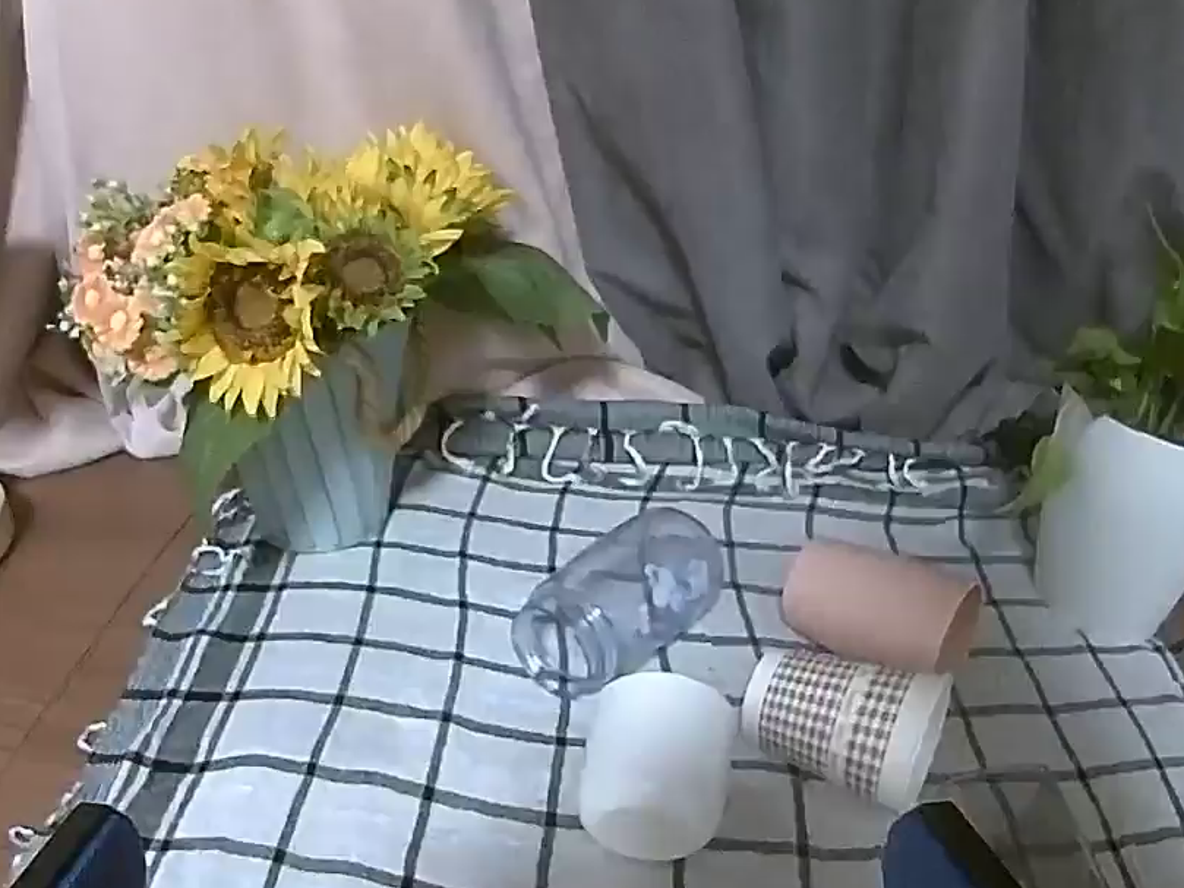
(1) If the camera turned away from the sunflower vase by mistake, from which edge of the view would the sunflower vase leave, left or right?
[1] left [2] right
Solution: [1] left
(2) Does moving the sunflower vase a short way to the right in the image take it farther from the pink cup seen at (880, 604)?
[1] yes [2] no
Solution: [2] no
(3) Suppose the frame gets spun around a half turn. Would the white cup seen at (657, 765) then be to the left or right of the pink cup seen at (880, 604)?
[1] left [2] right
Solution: [2] right
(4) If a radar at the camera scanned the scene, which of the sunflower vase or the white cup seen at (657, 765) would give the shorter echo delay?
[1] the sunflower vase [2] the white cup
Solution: [2] the white cup
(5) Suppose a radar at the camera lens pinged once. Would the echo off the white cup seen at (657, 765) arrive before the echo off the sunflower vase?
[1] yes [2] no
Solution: [1] yes
